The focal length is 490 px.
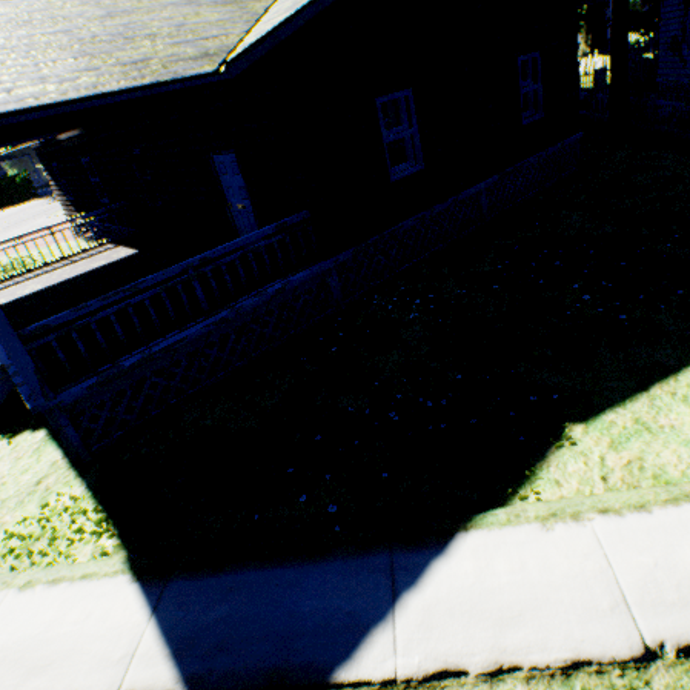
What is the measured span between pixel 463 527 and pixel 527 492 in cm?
81

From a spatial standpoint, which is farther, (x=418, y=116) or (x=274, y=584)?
(x=418, y=116)

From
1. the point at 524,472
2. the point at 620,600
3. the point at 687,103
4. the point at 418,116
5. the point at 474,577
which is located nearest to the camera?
the point at 620,600

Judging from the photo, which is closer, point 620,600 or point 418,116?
point 620,600

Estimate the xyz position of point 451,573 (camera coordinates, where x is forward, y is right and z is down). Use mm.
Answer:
(4284, 912, 1933)

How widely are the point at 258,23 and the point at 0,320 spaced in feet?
20.4

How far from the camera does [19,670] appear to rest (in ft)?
14.9

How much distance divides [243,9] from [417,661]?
1073 cm

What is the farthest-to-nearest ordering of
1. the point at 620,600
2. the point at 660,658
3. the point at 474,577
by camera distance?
1. the point at 474,577
2. the point at 620,600
3. the point at 660,658

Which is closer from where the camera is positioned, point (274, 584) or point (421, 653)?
point (421, 653)

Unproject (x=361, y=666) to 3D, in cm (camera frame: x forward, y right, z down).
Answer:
(384, 14, 239)

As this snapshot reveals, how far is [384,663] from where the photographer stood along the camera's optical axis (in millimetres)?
3819

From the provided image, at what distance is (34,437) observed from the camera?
27.1 ft

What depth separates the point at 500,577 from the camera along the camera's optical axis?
4.15m

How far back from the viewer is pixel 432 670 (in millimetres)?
3688

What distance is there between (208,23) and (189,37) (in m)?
1.01

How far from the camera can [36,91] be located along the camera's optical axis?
5672 mm

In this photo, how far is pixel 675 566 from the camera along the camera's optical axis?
3862 mm

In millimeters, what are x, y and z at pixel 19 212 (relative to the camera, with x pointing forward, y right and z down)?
(42683, -27946, -11521)

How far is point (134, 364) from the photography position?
7252mm

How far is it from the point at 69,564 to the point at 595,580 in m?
5.23

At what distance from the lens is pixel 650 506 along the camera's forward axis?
4.34 meters

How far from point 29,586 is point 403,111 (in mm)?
18229
